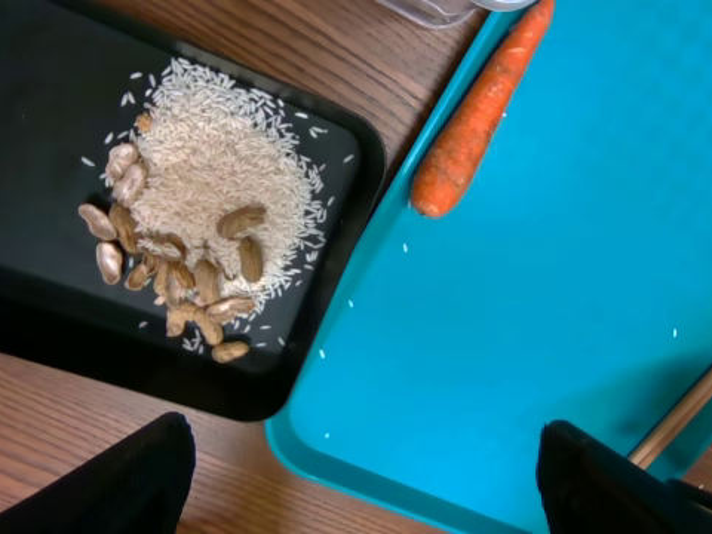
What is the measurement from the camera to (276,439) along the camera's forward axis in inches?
12.54

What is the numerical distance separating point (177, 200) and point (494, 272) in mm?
194

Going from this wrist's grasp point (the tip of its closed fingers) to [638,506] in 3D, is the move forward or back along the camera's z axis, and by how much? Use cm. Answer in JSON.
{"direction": "back", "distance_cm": 3.3}

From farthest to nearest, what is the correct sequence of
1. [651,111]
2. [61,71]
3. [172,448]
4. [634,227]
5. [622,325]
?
[622,325]
[634,227]
[651,111]
[61,71]
[172,448]

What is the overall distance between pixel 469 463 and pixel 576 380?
98mm

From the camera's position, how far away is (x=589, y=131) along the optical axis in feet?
0.91

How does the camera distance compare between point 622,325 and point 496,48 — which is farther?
point 622,325

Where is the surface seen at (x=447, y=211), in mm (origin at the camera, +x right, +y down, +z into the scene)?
(50, -30, 263)

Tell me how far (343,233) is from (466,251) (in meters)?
0.08

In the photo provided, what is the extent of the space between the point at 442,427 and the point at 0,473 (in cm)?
30.5

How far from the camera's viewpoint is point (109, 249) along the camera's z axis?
27.7 cm

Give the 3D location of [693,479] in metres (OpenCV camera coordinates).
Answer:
(0.270, 0.170, 0.374)

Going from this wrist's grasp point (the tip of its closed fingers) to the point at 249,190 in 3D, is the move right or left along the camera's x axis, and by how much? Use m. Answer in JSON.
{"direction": "left", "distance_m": 0.061}

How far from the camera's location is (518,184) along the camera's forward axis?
285mm

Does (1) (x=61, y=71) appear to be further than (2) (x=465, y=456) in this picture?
No

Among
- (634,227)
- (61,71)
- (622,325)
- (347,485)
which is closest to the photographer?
(61,71)

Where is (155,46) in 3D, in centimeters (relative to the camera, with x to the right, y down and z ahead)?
(-10.3, -11.3, 24.9)

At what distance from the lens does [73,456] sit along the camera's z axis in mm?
331

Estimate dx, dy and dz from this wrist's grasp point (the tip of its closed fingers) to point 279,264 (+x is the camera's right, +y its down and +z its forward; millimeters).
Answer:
(-47, -35, 194)

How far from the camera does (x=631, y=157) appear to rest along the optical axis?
28.3 centimetres

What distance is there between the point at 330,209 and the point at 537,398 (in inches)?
7.81

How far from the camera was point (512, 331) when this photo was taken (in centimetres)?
31.7

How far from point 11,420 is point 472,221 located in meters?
0.32

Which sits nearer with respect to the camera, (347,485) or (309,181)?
(309,181)

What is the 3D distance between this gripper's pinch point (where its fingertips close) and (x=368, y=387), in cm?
23.6

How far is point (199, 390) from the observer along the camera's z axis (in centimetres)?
29.1

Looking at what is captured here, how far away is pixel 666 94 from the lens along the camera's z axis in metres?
0.27
